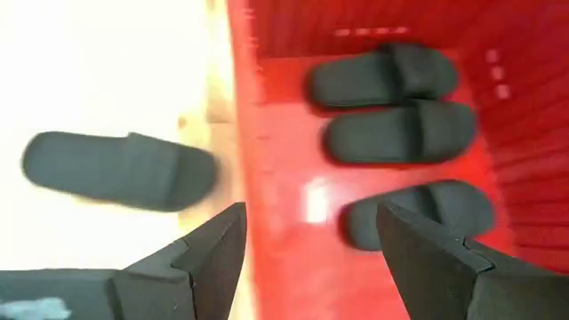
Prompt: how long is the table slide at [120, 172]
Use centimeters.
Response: 23.3 centimeters.

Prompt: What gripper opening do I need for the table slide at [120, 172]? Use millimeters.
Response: 83 millimeters.

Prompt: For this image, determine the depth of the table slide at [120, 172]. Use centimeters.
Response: 34.2 centimeters.

